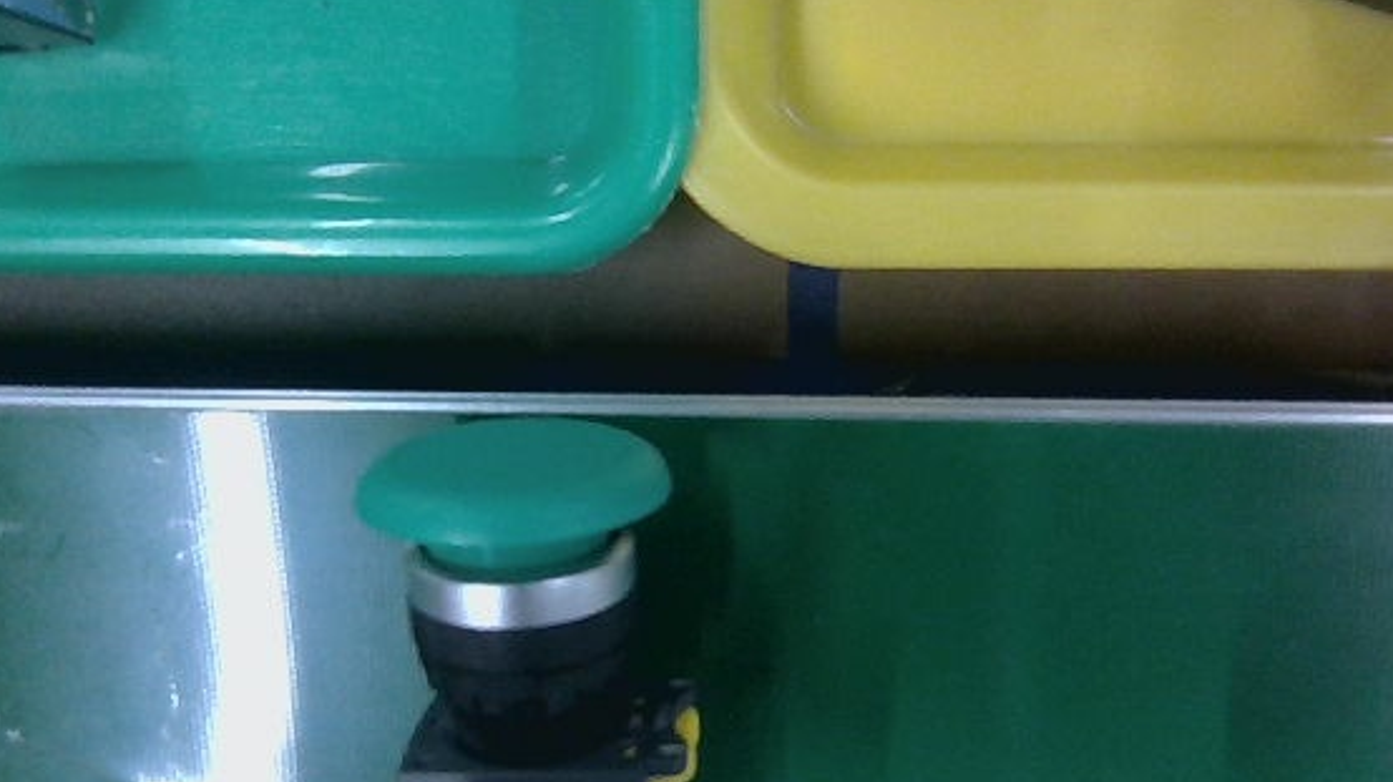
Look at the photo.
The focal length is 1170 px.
Prompt: Need to know how long the green-capped button at (504, 499) is before moving on.
Response: 38 mm

Prompt: For this image, determine the depth of the green-capped button at (504, 499).
Response: 139 mm

